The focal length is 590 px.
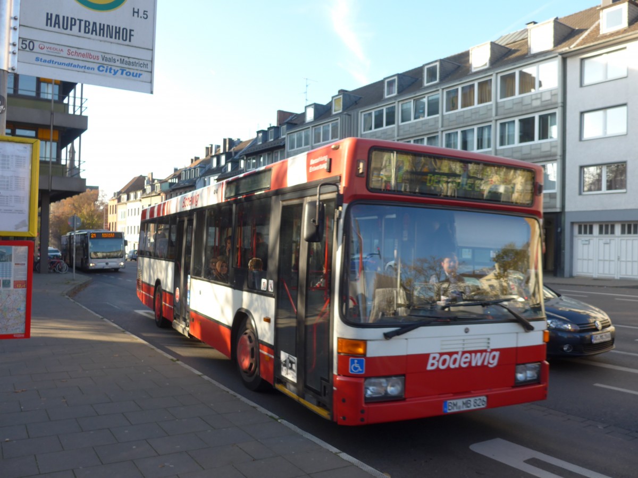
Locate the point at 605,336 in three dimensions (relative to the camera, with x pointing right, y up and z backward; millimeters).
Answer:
(4293, -1460, -8867)

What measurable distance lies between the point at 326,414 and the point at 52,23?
186 inches

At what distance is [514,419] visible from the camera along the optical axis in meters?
6.39

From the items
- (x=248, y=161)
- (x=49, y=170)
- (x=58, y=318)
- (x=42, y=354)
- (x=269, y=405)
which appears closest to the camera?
(x=269, y=405)

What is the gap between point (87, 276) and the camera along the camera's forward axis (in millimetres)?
33125

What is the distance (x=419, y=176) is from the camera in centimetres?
542

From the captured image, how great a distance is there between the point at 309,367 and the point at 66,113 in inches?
1296

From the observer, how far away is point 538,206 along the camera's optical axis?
239 inches

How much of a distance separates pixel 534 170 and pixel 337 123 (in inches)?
1846

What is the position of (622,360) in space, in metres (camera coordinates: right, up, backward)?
(4.77, -1.91, -9.32)

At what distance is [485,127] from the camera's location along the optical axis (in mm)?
37969

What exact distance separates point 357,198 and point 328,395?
1.74 metres

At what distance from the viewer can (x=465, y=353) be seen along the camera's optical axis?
5309mm

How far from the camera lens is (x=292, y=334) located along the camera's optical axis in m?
6.00

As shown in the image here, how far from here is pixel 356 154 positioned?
517 centimetres

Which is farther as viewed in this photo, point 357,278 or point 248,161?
point 248,161

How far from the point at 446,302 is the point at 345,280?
973 millimetres

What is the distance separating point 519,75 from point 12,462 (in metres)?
36.3

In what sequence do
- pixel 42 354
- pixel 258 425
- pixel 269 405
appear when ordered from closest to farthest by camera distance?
1. pixel 258 425
2. pixel 269 405
3. pixel 42 354

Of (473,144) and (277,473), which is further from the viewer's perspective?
(473,144)

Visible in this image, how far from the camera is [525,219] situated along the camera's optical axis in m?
5.93

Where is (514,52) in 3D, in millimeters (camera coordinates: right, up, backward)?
(12675, 12089, -38438)

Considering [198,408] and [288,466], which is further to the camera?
[198,408]
